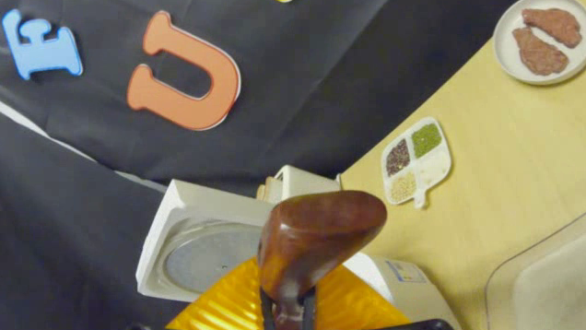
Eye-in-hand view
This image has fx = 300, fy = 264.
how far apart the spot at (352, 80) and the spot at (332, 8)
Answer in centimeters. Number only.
19.6

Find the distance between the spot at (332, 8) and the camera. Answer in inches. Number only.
21.4

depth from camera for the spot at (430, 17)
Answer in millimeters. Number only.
511

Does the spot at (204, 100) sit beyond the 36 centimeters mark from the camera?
Yep

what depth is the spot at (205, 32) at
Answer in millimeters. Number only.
613

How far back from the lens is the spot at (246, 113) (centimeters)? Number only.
74.9

